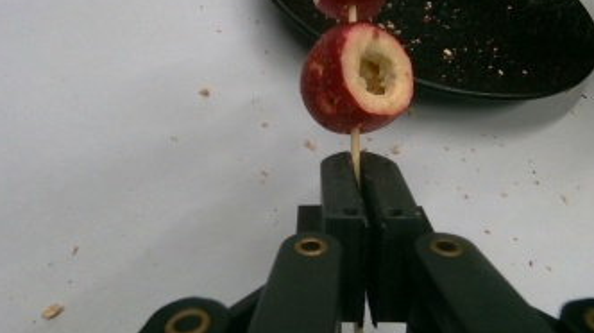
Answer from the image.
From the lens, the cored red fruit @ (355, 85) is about 3.1 inches away.
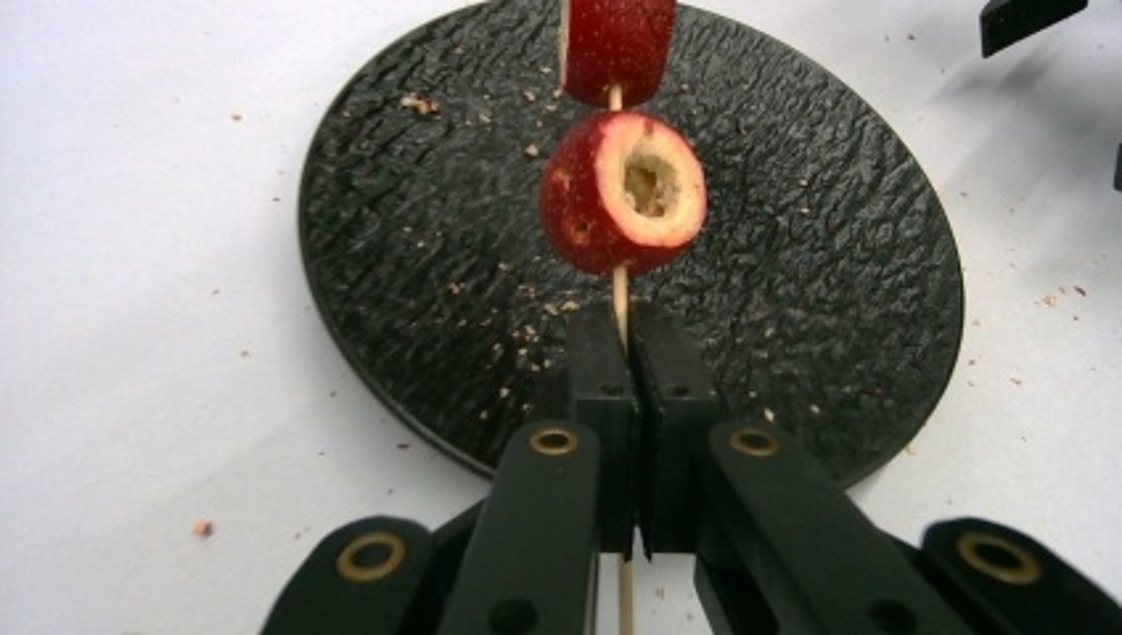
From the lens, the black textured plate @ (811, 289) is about 7.3 inches away.
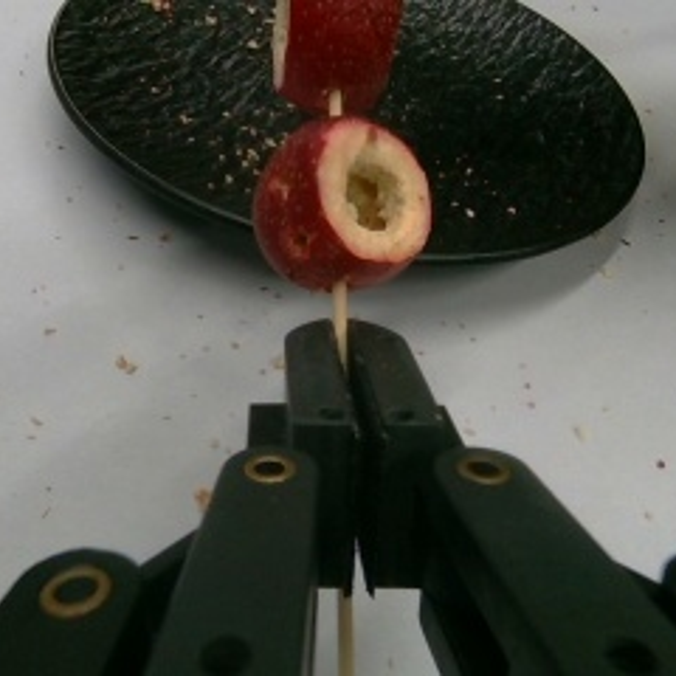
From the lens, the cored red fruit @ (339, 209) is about 3.2 inches away.
